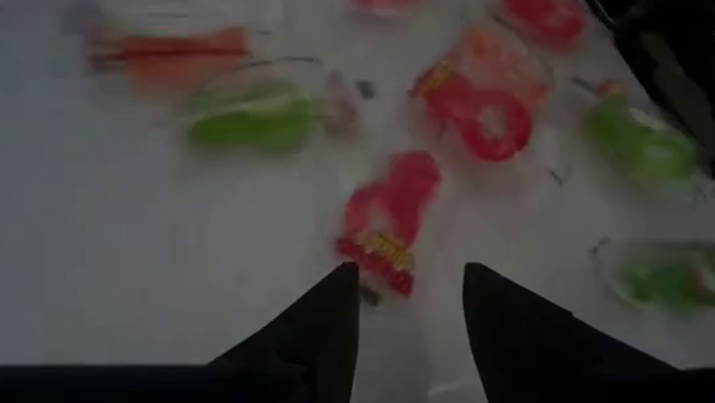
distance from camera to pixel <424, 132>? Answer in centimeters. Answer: That's 16.9 centimeters.
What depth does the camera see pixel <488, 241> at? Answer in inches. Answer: Approximately 5.9 inches.
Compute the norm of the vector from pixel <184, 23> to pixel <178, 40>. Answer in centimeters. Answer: About 1.0 centimeters, straight-line.
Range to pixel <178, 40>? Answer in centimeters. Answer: Pixel <178, 40> sits about 17.1 centimeters away.
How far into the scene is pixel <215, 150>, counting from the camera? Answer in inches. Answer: I'd estimate 5.9 inches.
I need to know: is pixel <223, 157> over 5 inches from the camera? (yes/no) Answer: Yes.
